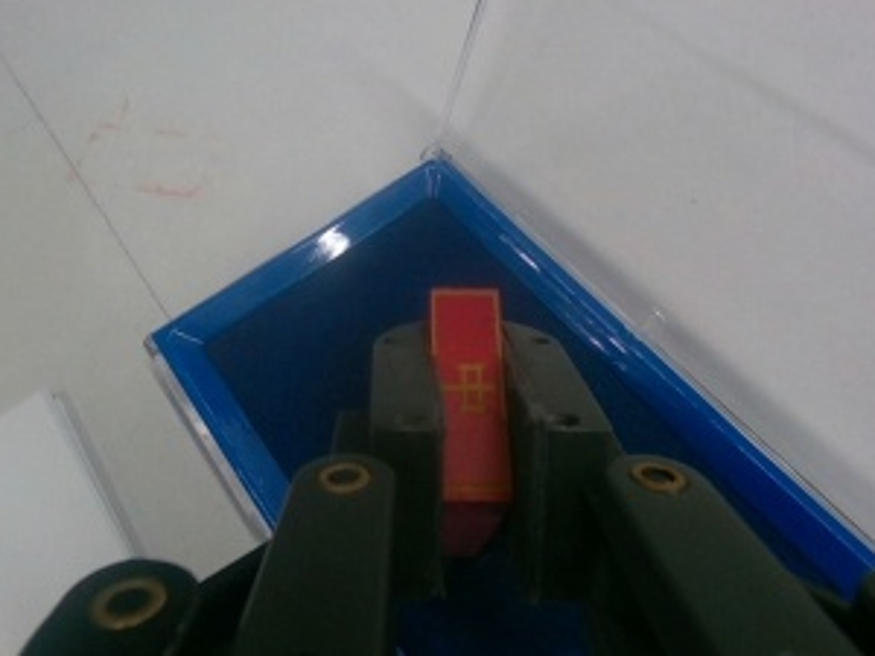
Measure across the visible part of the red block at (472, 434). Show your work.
Real span ≈ 4.2 cm
Edge pixels: (466, 288), (478, 550)
Span in the image = sqrt((478 - 466)^2 + (550 - 288)^2) = 262 px
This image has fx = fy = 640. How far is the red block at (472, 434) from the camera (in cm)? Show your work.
Depth = focal length * real span / span in the image = 640 * 4.2 / 262 = 10.3 cm
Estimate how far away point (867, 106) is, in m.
0.18
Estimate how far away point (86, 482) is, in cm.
14.2
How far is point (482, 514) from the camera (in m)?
0.09
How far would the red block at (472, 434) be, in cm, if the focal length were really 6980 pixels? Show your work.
Depth = focal length * real span / span in the image = 6980 * 4.2 / 262 = 111.9 cm
